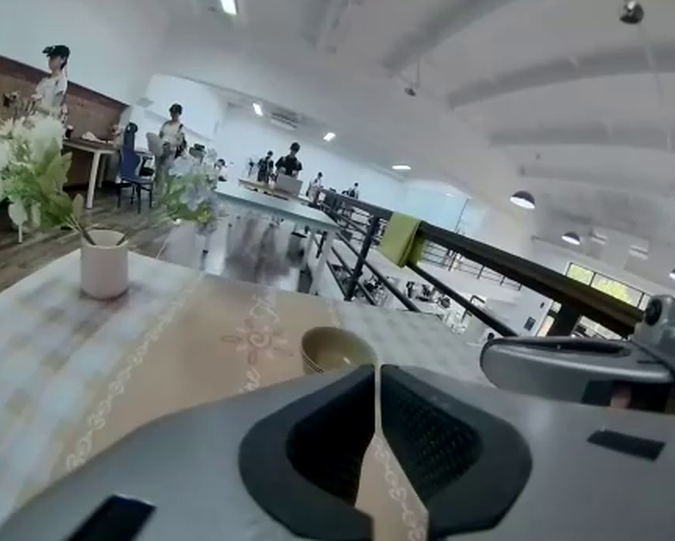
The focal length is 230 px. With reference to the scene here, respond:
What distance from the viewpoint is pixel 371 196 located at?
4588 mm

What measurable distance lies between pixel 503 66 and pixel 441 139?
1629 millimetres

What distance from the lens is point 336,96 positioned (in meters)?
3.062

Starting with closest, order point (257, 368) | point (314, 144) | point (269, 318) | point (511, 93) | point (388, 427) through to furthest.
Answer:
point (388, 427) → point (257, 368) → point (269, 318) → point (511, 93) → point (314, 144)

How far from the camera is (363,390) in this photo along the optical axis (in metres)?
0.097

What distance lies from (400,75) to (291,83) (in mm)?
1684

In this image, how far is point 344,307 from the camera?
55.9 cm

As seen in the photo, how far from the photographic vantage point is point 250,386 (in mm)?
271

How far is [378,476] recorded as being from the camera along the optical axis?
198 millimetres

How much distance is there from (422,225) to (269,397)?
1193 mm

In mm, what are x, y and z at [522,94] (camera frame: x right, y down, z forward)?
(2494, -2451, 2169)

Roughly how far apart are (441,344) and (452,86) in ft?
13.063

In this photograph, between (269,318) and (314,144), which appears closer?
(269,318)

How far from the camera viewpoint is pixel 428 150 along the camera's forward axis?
358.9 centimetres

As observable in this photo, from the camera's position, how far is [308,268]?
273.7cm

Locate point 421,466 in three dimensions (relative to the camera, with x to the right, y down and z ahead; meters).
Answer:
(0.032, 0.082, 0.078)

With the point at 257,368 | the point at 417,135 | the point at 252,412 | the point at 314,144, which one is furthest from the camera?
the point at 314,144

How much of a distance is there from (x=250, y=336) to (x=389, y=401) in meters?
0.306

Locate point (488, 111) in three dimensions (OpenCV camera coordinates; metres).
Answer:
(2.363, -2.569, 2.859)

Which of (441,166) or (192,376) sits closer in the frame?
(192,376)

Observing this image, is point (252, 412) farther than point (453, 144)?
No

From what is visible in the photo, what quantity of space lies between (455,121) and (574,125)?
195.7cm

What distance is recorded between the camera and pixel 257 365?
0.309 meters
